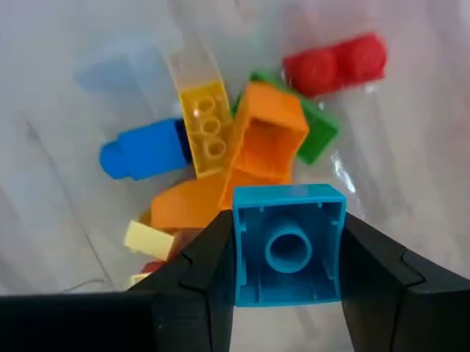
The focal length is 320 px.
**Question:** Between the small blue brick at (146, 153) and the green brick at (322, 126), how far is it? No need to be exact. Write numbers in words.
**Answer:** One hundred thirteen millimetres.

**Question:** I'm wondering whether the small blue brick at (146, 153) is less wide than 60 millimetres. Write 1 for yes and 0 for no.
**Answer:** 1

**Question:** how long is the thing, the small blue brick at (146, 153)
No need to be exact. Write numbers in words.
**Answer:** Fifty-eight millimetres.

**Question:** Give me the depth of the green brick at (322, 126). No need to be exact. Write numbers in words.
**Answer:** One hundred ninety-eight millimetres.

